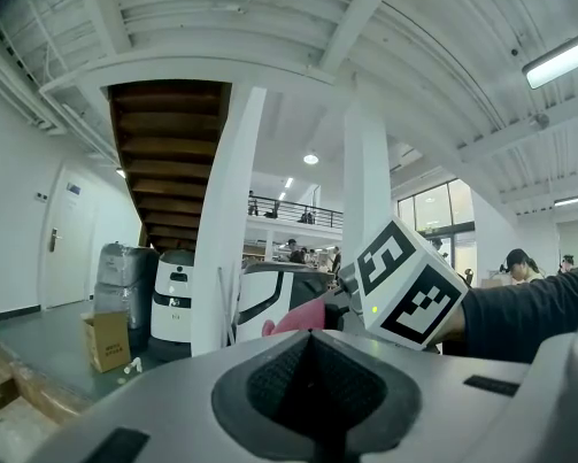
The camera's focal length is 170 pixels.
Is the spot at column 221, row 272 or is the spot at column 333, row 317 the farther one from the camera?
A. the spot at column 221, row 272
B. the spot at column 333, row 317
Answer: A
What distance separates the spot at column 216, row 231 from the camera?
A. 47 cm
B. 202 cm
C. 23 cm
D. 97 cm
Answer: D
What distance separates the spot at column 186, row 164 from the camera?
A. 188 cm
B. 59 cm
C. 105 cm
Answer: A
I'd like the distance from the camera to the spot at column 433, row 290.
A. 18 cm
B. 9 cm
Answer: B
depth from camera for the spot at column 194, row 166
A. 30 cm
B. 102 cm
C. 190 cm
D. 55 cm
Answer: C
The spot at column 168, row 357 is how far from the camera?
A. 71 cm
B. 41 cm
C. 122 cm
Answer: C
